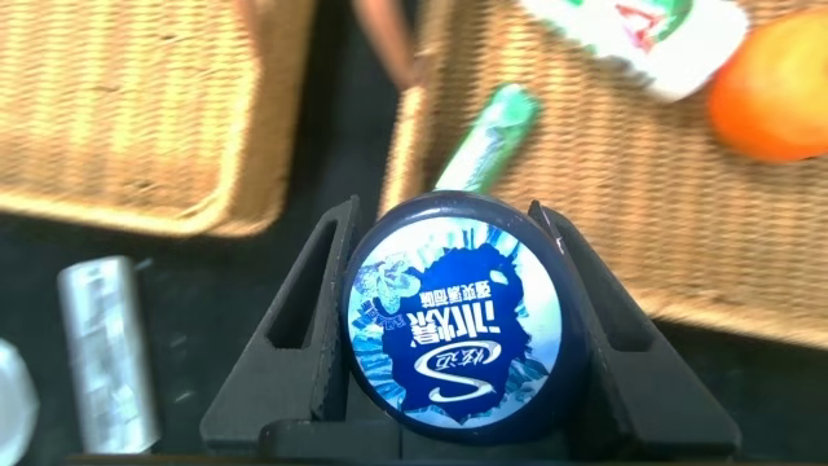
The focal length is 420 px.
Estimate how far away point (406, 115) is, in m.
0.204
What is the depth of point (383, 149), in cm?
27.1
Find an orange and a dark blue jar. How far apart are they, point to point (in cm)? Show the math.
Orange: at (769, 96), depth ~ 20.4 cm
Dark blue jar: at (467, 342), depth ~ 7.7 cm
Difference across the image ~ 18.8 cm
Depth difference = 20.4 - 7.7 = 12.7 cm
Distance = sqrt(difference across the image**2 + depth difference**2) = sqrt(18.8**2 + 12.7**2) = 22.7 cm
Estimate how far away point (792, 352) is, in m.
0.249
